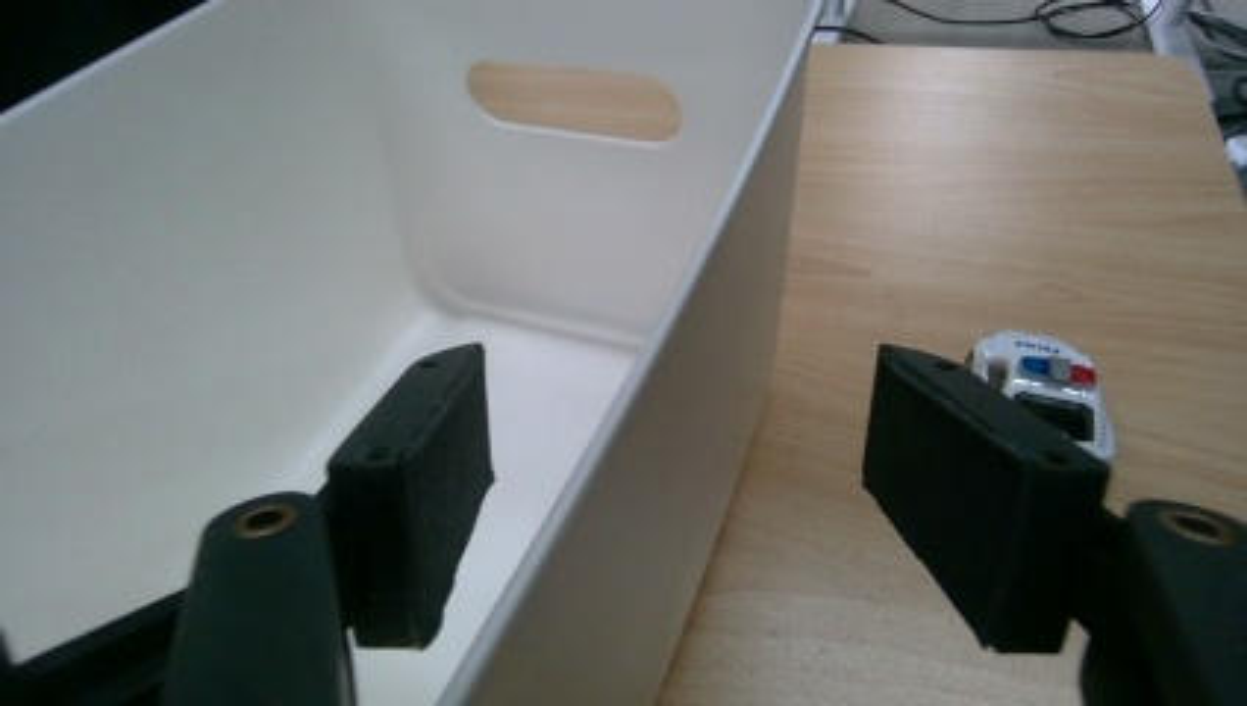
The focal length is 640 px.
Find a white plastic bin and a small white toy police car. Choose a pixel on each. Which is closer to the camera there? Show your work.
White plastic bin: pixel (283, 225), depth ~ 23.8 cm
Small white toy police car: pixel (1033, 366), depth ~ 20.3 cm
Compare the depths: 20.3 < 23.8
Closer to the camera: small white toy police car
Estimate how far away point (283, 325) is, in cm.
24.5
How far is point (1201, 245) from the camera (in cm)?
27.4
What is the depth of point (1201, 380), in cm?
23.3
